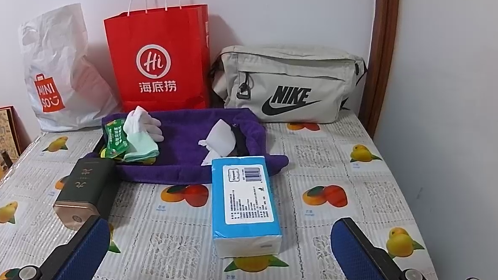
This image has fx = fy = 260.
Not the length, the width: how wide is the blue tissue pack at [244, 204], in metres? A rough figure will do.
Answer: My estimate is 0.09 m.
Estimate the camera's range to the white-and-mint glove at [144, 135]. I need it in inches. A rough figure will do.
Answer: It's roughly 20 in from the lens.
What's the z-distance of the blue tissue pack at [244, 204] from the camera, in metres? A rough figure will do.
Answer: Somewhere near 0.35 m.
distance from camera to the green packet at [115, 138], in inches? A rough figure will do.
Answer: Estimated at 20 in.
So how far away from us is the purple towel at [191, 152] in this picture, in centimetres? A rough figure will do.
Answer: Close to 54 cm.
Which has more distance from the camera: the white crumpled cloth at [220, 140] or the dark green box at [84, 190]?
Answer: It would be the white crumpled cloth.
